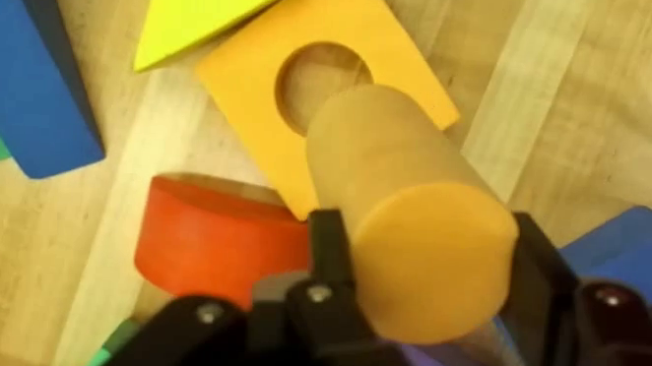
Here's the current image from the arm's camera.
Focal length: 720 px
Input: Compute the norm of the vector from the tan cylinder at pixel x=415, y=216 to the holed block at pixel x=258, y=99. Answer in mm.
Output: about 142 mm
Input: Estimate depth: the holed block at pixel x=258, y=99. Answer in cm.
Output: about 27.8 cm
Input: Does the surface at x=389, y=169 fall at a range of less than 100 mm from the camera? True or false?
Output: false
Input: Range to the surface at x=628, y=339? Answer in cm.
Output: about 11.4 cm
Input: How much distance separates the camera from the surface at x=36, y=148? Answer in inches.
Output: about 11.8 in
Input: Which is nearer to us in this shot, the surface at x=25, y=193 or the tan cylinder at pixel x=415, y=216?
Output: the tan cylinder at pixel x=415, y=216
